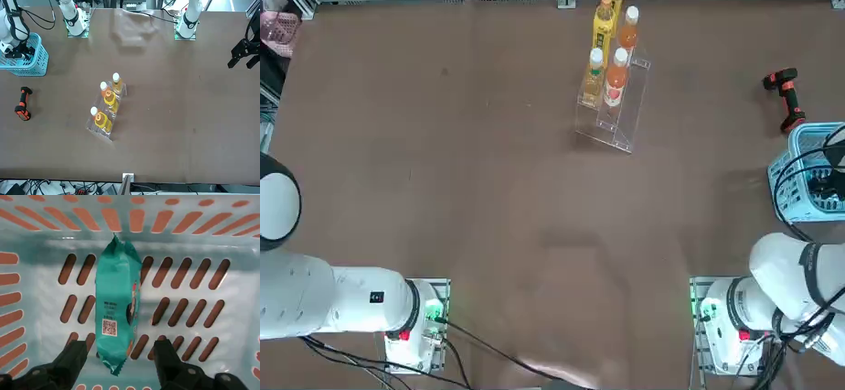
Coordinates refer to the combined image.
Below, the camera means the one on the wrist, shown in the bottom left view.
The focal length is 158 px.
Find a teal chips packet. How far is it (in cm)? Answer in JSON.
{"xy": [118, 305], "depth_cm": 13.8}
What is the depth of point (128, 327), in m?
0.140
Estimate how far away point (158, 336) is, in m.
0.193
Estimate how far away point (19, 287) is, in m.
0.162
